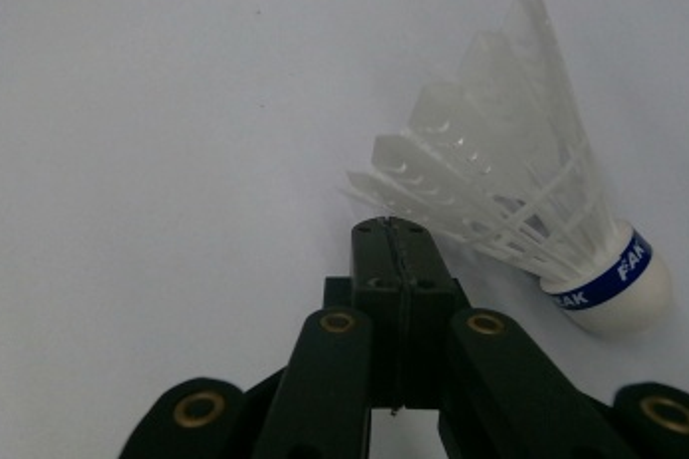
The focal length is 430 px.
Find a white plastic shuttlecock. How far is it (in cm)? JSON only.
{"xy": [485, 173], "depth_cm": 9.8}
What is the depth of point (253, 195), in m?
0.136
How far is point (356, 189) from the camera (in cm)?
12.9
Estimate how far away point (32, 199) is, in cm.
14.2
